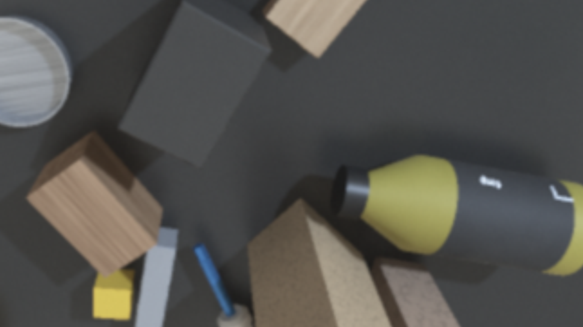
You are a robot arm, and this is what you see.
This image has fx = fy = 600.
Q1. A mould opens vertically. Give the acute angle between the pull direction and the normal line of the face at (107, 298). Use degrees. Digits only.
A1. 1

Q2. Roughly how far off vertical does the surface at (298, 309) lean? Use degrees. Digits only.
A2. 0

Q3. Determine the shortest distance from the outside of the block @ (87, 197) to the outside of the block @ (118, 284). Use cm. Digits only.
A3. 2

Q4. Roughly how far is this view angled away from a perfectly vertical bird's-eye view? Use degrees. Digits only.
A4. 25

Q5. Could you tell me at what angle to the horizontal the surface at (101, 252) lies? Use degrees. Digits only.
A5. 0

